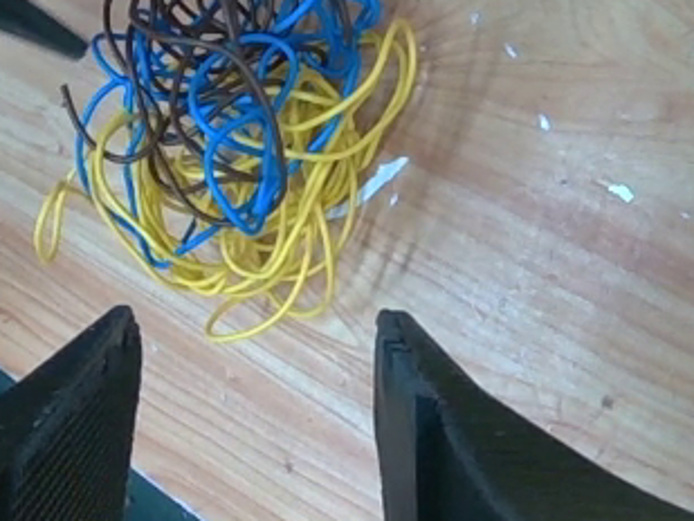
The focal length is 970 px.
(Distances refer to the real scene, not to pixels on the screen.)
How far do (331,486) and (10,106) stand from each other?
18.0cm

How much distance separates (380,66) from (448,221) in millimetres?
45

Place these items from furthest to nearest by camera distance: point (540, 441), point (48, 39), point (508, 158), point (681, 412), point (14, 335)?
point (14, 335) > point (508, 158) > point (681, 412) > point (48, 39) > point (540, 441)

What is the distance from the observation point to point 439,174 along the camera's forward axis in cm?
26.0

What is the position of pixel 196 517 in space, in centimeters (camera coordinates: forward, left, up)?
(29.5, 4.6, -7.8)

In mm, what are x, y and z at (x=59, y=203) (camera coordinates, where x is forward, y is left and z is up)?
(327, 99, 20)

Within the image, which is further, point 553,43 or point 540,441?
point 553,43

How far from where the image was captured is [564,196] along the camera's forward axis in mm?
244

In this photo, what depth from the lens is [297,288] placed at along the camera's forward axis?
26.9 cm

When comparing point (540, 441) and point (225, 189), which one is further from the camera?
point (225, 189)

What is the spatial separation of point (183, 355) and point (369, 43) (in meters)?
0.112

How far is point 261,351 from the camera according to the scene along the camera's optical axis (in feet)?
0.936

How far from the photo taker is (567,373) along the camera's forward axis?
0.794 ft

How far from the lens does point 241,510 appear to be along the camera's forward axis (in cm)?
28.7

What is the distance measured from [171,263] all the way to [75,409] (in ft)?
0.580

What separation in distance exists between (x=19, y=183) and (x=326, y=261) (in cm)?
13.5

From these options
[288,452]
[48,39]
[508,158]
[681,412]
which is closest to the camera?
[48,39]

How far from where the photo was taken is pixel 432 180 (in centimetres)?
26.1

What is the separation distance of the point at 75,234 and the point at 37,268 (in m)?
0.021

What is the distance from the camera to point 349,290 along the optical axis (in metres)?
0.272

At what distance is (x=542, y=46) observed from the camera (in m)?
0.247

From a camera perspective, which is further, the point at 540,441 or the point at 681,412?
the point at 681,412

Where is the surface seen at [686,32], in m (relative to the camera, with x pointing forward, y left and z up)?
(0.230, -0.080, 0.054)
